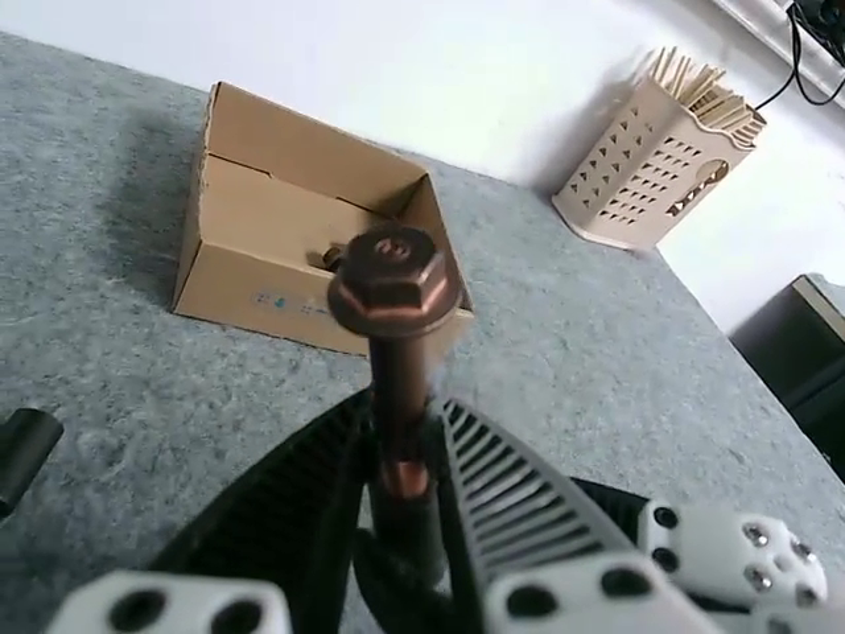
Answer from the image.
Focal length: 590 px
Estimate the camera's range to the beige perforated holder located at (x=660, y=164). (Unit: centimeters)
Somewhere near 57.9 cm.

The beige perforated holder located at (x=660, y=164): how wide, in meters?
Around 0.150 m, I'd say.

